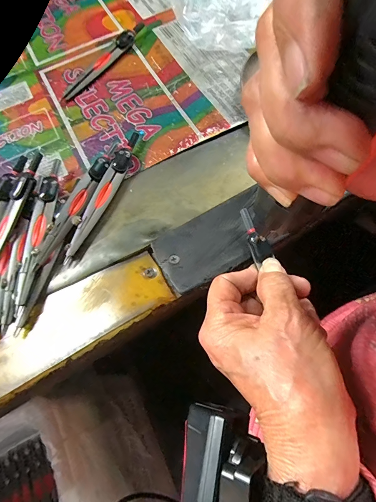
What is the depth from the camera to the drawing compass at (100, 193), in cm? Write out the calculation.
Edges: (138, 133), (64, 264)
Real size across the line of sight ≈ 12.8 cm
Apparent size = √((138 - 64)² + (264 - 133)²) = 150 px
Focal length ≈ 300 px
Depth = focal length · real size / apparent size = 300 · 12.8 / 150 = 25.6 cm
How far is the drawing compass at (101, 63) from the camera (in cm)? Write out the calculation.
Edges: (143, 22), (65, 102)
Real size across the line of sight ≈ 11.9 cm
Apparent size = √((143 - 65)² + (102 - 22)²) = 112 px
Depth = focal length · real size / apparent size = 300 · 11.9 / 112 = 31.9 cm
